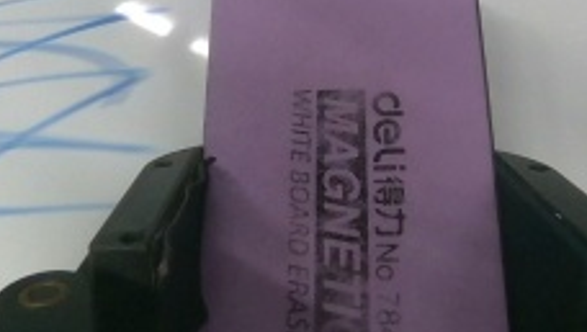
<question>How much distance lies between pixel (557, 191) and the eraser at pixel (348, 204), point to point?</question>
<answer>~30 millimetres.</answer>
<question>Using depth, how far is pixel (292, 42) from pixel (493, 312)?</question>
<answer>~52 millimetres.</answer>
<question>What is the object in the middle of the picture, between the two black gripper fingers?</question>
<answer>It is a magnetic whiteboard eraser.</answer>
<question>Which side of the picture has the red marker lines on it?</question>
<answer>The lines are blue, on the left.</answer>
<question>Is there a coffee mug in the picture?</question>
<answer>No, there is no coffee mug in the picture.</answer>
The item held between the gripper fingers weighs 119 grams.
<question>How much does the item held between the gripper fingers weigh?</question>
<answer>It weighs 119 grams.</answer>
